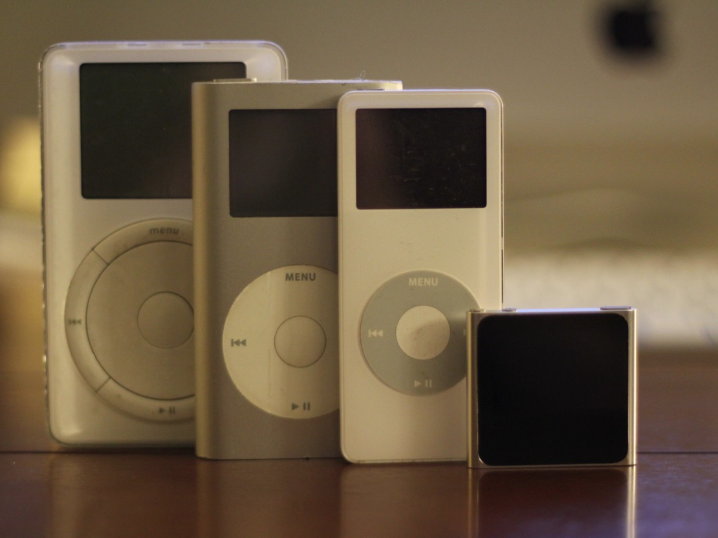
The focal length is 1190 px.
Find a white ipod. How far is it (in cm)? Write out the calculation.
Position in the image: (123, 232)
Endpoints: (107, 443), (140, 42)
Span in pixels = √((140 − 107)² + (443 − 42)²) = 402 px
Real span ≈ 10.2 cm
Distance from the camera = focal length × real span / span in pixels = 1190 × 10.2 / 402 = 30.2 cm
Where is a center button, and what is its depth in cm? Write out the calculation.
Position in the image: (165, 320)
Endpoints: (159, 292), (173, 347)
Span in pixels = √((173 − 159)² + (347 − 292)²) = 57 px
Real span ≈ 1.4 cm
Distance from the camera = focal length × real span / span in pixels = 1190 × 1.4 / 57 = 29.2 cm
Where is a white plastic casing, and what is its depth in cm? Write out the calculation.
Position in the image: (103, 222)
Endpoints: (76, 443), (132, 45)
Span in pixels = √((132 − 76)² + (443 − 45)²) = 402 px
Real span ≈ 10.2 cm
Distance from the camera = focal length × real span / span in pixels = 1190 × 10.2 / 402 = 30.2 cm
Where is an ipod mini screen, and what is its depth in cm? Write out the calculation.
Position in the image: (283, 163)
Endpoints: (279, 109), (287, 216)
Span in pixels = √((287 − 279)² + (216 − 109)²) = 107 px
Real span ≈ 2.6 cm
Distance from the camera = focal length × real span / span in pixels = 1190 × 2.6 / 107 = 28.9 cm
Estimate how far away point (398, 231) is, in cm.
28.1
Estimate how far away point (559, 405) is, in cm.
27.0
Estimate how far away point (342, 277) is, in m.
0.28
